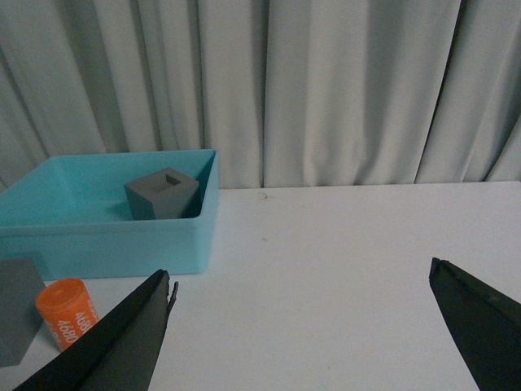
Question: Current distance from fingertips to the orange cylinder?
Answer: The orange cylinder is 0.319 m away.

